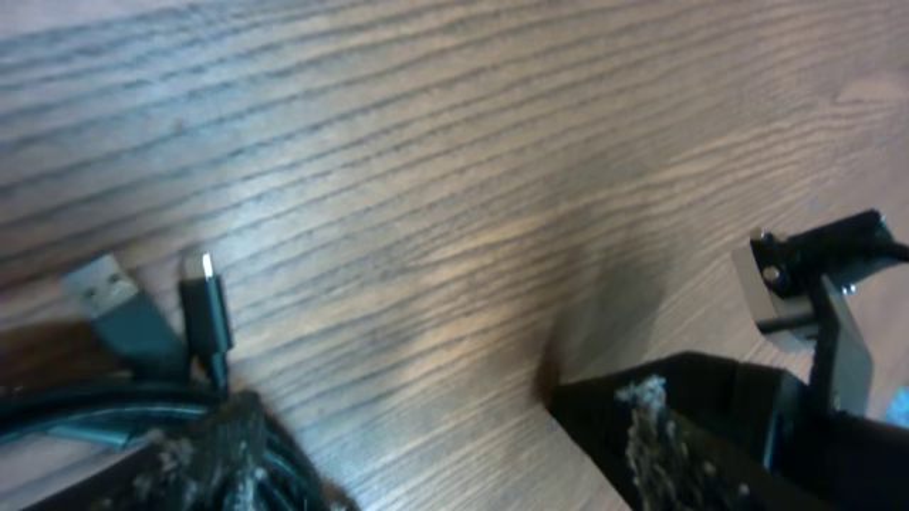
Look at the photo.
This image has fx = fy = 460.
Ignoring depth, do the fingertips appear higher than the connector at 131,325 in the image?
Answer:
no
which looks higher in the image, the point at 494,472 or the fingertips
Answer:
the fingertips
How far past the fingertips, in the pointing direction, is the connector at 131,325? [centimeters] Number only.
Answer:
3.0
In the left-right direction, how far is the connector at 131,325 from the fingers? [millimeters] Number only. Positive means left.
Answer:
+85
